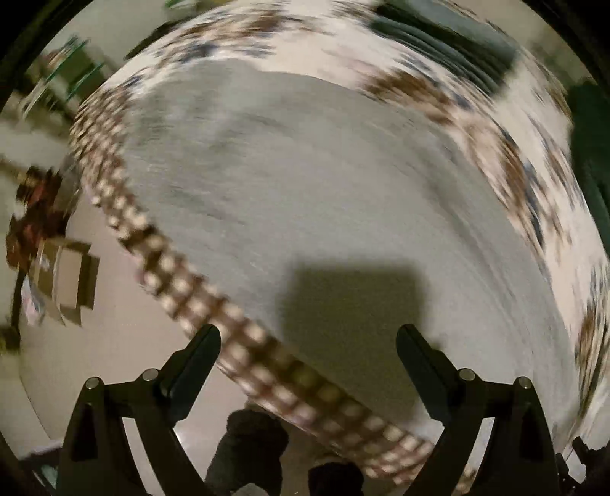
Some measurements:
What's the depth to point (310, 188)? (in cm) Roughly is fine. Close to 20 cm.
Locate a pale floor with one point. (114, 343)
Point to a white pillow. I can't tell, because I don't see any white pillow.
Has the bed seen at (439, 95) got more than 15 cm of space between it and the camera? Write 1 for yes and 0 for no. 1
